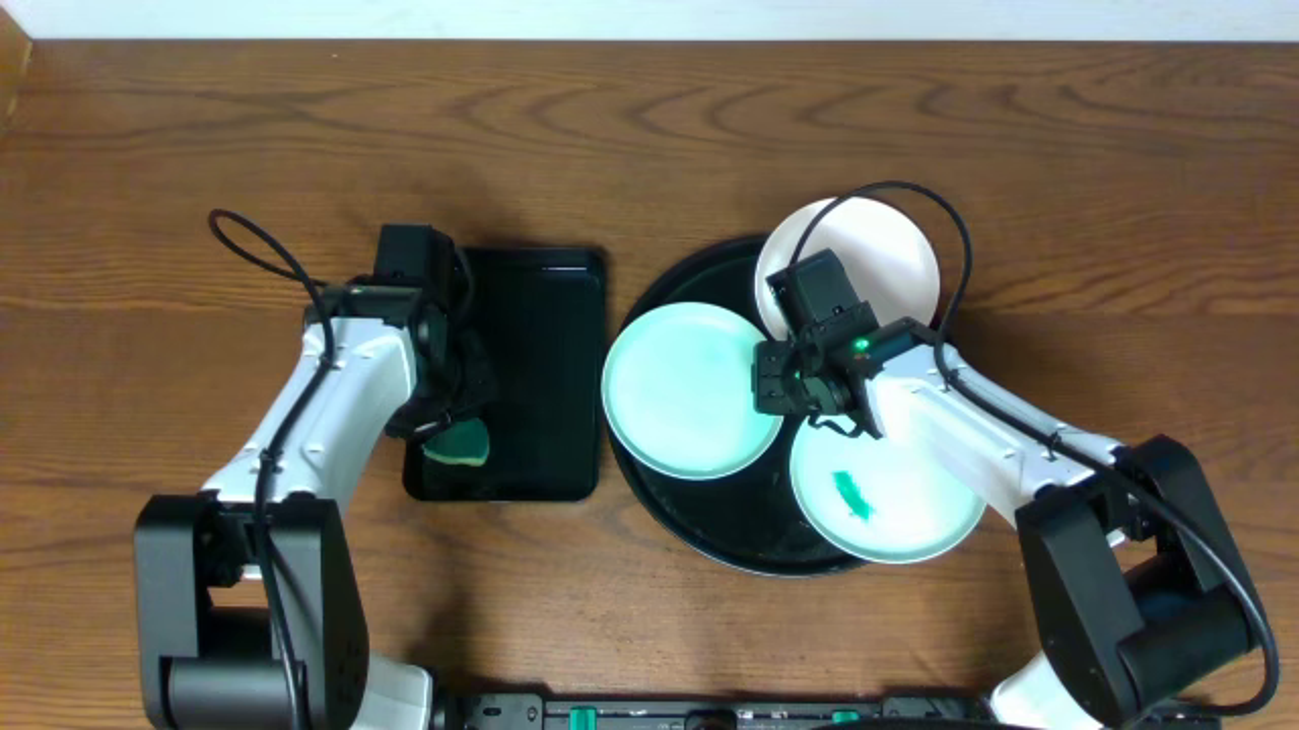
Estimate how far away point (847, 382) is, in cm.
65.9
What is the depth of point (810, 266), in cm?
70.7
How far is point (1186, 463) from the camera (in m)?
0.46
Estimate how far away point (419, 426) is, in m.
0.79
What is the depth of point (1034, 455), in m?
0.51
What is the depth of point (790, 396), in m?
0.82
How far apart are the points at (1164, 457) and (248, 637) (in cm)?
46.3
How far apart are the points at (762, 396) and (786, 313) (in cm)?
10.8
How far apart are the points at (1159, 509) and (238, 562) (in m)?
0.48
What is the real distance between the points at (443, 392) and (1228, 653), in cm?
55.3
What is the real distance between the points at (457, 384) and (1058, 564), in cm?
49.1
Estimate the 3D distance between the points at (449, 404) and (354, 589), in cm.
31.8
